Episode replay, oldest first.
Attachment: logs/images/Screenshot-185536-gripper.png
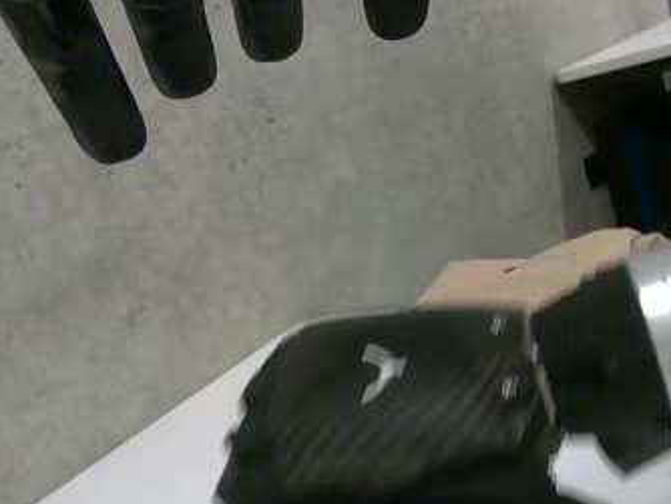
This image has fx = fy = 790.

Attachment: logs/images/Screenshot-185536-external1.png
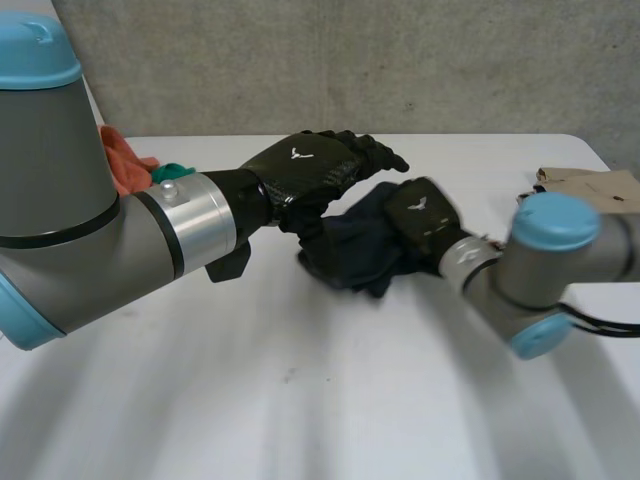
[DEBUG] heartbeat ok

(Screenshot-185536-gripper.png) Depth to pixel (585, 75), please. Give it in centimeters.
165.9 cm.
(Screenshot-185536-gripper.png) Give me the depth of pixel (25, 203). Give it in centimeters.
74.9 cm.
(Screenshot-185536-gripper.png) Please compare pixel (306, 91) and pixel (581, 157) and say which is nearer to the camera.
Pixel (306, 91).
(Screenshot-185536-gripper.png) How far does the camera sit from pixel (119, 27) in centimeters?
85.3 cm.
